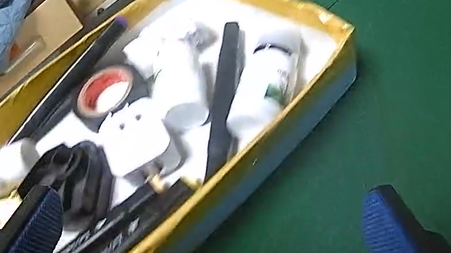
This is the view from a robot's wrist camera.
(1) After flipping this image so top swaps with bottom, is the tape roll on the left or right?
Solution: left
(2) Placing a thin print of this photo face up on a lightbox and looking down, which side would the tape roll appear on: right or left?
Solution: left
